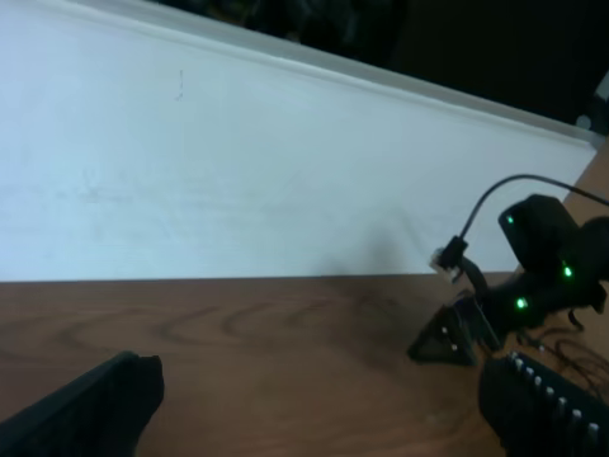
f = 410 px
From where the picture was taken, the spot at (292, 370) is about 589 mm away.
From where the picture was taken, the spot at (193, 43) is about 476 mm away.
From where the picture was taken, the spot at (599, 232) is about 365 mm away.
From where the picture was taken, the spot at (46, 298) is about 562 mm away.
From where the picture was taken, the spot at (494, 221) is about 912 mm away.
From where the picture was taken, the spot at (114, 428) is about 86 mm away.
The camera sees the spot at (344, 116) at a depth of 605 mm.
